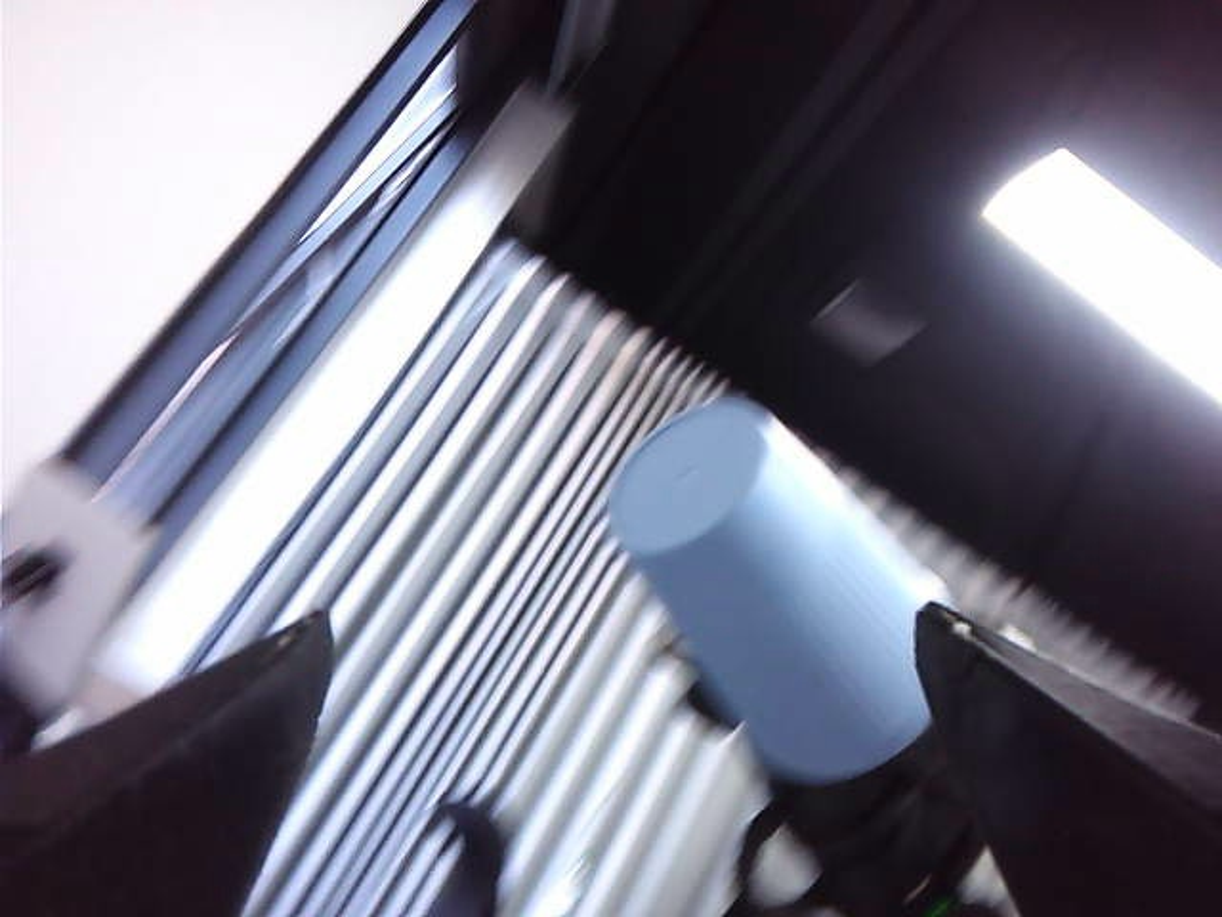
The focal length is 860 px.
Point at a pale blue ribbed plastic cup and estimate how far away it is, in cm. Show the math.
Location: (791, 593)
Edges: (665, 426), (906, 745)
Size in the image = sqrt((906 - 665)^2 + (745 - 426)^2) = 400 px
Actual size: about 11.8 cm
Distance from the camera = focal length * actual size / size in the image = 860 * 11.8 / 400 = 25.4 cm
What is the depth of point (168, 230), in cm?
117.3
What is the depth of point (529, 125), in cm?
304.3
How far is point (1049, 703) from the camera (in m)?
0.10
